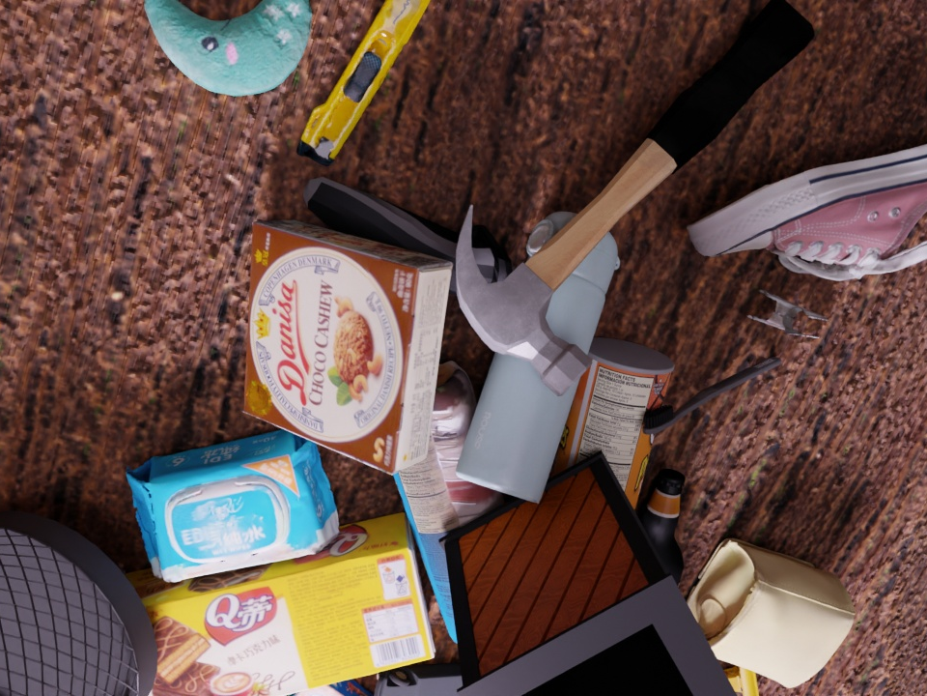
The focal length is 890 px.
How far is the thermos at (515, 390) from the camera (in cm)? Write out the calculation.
Edge pixels: (572, 214), (482, 486)
Real span across the line of sight: about 20.9 cm
Apparent span = sqrt((572 - 482)^2 + (486 - 214)^2) = 287 px
Depth = focal length * real span / apparent span = 890 * 20.9 / 287 = 64.8 cm
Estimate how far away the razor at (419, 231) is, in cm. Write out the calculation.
Edge pixels: (303, 194), (511, 263)
Real span across the line of sight: about 15.8 cm
Apparent span = sqrt((511 - 303)^2 + (263 - 194)^2) = 219 px
Depth = focal length * real span / apparent span = 890 * 15.8 / 219 = 64.2 cm
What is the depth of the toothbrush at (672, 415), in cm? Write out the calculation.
Edge pixels: (642, 427), (779, 359)
Real span across the line of sight: about 12.1 cm
Apparent span = sqrt((779 - 642)^2 + (427 - 359)^2) = 153 px
Depth = focal length * real span / apparent span = 890 * 12.1 / 153 = 70.4 cm
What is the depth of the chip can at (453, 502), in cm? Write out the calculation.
Edge pixels: (446, 362), (455, 641)
Real span across the line of sight: about 22.0 cm
Apparent span = sqrt((455 - 446)^2 + (641 - 362)^2) = 279 px
Depth = focal length * real span / apparent span = 890 * 22.0 / 279 = 70.2 cm
